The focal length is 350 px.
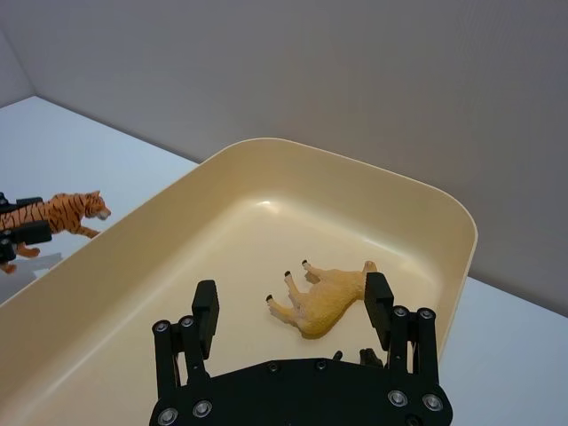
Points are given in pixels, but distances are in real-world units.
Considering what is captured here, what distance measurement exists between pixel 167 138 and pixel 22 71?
0.365 m

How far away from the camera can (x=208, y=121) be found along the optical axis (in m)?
0.423

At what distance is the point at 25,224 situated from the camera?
278 mm

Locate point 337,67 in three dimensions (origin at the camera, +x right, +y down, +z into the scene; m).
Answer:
(0.045, -0.119, 0.284)

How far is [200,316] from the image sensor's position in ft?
0.516

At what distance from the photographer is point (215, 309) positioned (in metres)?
0.166

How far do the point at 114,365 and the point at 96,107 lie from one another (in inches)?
17.15

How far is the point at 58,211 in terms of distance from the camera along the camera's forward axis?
11.40 inches

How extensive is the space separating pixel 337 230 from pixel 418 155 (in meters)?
0.116

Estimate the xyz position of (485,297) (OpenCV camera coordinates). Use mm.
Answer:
(179, 75, 306)

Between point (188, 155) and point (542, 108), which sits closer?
point (542, 108)

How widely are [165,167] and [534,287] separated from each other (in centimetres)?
44.0

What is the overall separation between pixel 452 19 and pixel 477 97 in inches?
2.10

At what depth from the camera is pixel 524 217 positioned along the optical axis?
26.9 centimetres

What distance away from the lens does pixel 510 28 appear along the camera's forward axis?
0.669ft

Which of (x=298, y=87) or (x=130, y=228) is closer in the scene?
(x=130, y=228)

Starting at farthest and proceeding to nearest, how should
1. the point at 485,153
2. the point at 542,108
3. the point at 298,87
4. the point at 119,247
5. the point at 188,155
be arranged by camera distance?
the point at 188,155, the point at 298,87, the point at 119,247, the point at 485,153, the point at 542,108

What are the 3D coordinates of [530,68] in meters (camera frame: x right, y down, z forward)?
(0.150, -0.088, 0.210)

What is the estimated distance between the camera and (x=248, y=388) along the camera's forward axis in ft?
0.357

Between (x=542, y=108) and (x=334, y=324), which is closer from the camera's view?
(x=542, y=108)

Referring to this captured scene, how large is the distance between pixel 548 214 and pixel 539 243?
1.18 inches

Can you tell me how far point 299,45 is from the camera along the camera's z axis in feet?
0.955

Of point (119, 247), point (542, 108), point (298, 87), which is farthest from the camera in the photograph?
point (298, 87)
